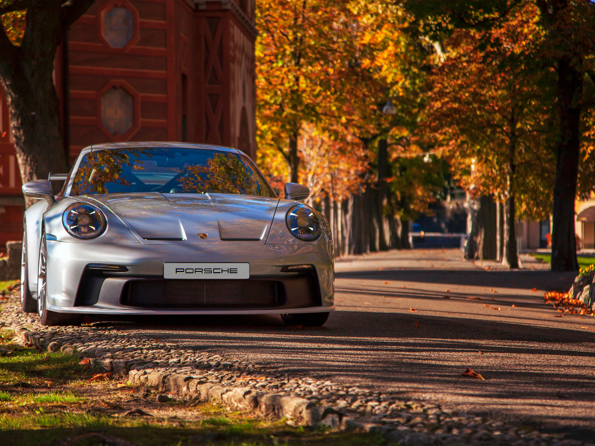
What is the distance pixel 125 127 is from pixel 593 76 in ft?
34.9

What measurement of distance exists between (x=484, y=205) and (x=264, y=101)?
7.75 metres

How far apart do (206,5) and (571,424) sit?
31.4 meters

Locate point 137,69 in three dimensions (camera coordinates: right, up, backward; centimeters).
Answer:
(-353, 339, -3224)

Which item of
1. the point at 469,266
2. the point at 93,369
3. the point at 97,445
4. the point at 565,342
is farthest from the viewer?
the point at 469,266

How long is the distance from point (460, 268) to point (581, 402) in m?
29.9

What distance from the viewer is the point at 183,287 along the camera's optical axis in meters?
10.4

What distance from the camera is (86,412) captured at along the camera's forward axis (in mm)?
6712

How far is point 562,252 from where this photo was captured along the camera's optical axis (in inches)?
1153

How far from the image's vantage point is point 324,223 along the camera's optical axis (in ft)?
38.0

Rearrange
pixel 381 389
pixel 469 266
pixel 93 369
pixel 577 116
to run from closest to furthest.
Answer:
1. pixel 381 389
2. pixel 93 369
3. pixel 577 116
4. pixel 469 266

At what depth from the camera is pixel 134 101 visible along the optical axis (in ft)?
106

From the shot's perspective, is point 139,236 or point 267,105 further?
point 267,105

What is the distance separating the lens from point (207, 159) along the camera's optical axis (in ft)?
43.9

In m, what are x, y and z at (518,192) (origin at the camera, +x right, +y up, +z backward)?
(5.72, 0.79, -37.83)

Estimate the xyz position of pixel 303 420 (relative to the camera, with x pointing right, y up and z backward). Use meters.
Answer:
(0.02, -0.83, -6.17)

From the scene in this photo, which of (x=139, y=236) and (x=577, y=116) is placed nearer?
(x=139, y=236)

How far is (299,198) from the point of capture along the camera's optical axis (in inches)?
519

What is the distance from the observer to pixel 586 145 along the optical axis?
35145mm

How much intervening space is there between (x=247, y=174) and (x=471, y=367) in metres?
5.61

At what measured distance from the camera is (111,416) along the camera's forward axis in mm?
6545

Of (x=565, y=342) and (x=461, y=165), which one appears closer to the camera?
(x=565, y=342)

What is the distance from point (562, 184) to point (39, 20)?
44.7ft
